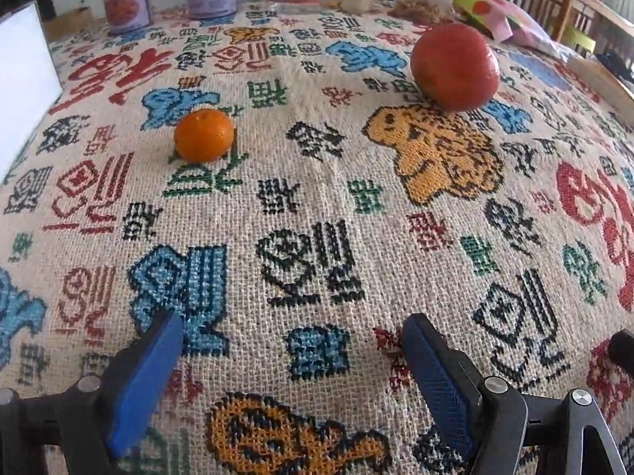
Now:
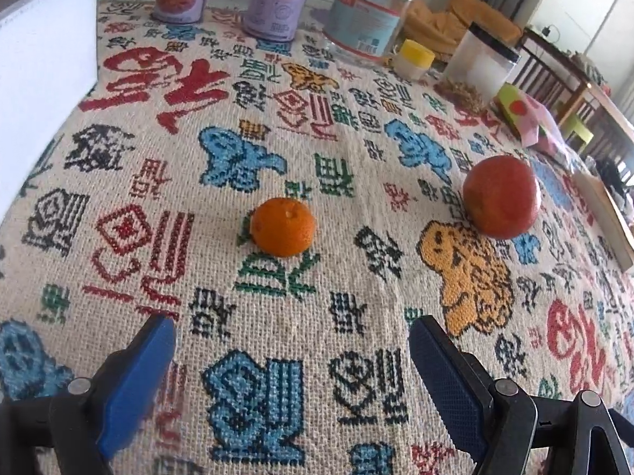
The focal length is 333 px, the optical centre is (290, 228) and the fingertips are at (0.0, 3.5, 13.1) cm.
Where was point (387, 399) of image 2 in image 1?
[331, 273]
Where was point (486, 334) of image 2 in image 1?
[469, 199]
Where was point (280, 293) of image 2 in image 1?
[205, 191]
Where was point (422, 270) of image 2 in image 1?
[369, 146]
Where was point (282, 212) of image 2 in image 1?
[193, 119]
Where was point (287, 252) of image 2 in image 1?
[209, 155]
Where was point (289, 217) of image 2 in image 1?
[199, 121]
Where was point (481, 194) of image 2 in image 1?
[426, 66]
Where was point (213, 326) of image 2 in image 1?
[141, 230]
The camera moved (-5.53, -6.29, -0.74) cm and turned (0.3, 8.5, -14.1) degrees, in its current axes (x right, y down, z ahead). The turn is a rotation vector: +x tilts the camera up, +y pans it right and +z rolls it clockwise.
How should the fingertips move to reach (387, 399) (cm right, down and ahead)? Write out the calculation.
Same point in image 1: (331, 273)
Lens distortion: too large to triangulate
Depth by eye ~ 14.2 cm
Right of the camera ~ 4.7 cm
Down from the camera ~ 8.4 cm
Offset = (right, down, depth) - fingertips = (4.7, 8.4, 14.2) - (0.0, 3.5, 13.1) = (4.7, 4.9, 1.1) cm
Between the fingers? no
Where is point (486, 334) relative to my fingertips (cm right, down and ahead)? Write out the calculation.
Same point in image 1: (469, 199)
Lens distortion: too large to triangulate
Depth by eye ~ 18.1 cm
Right of the camera ~ 12.8 cm
Down from the camera ~ 6.9 cm
Offset = (right, down, depth) - fingertips = (12.8, 6.9, 18.1) - (0.0, 3.5, 13.1) = (12.8, 3.4, 5.0) cm
Between the fingers? no
